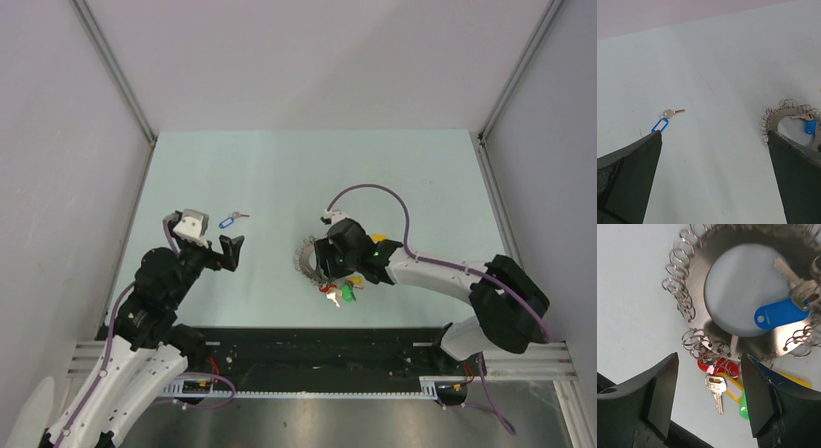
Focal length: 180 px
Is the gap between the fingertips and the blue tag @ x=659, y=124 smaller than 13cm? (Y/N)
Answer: N
